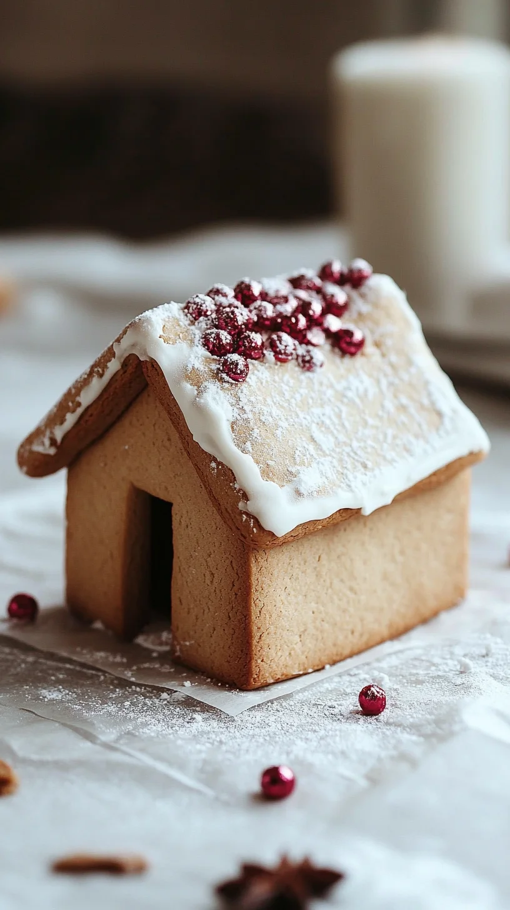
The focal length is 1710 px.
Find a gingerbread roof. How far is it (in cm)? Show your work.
Position in the image: (280, 415)
Opposite edges: (55, 408), (477, 422)
Apparent size = sqrt((477 - 55)^2 + (422 - 408)^2) = 422 px
Physical size ≈ 12.2 cm
Distance = focal length * physical size / apparent size = 1710 * 12.2 / 422 = 49.4 cm
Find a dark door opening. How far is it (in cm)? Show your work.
Position in the image: (160, 558)
Opposite edges: (160, 500), (160, 617)
Apparent size = 617 - 500 = 117 px
Physical size ≈ 3.7 cm
Distance = focal length * physical size / apparent size = 1710 * 3.7 / 117 = 54.1 cm
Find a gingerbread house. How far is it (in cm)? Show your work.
Position in the image: (266, 475)
Opposite edges: (69, 522), (477, 424)
Apparent size = sqrt((477 - 69)^2 + (522 - 424)^2) = 420 px
Physical size ≈ 12.3 cm
Distance = focal length * physical size / apparent size = 1710 * 12.3 / 420 = 50.1 cm
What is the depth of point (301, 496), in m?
0.475
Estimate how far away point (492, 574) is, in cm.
57.9
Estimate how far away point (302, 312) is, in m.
0.506
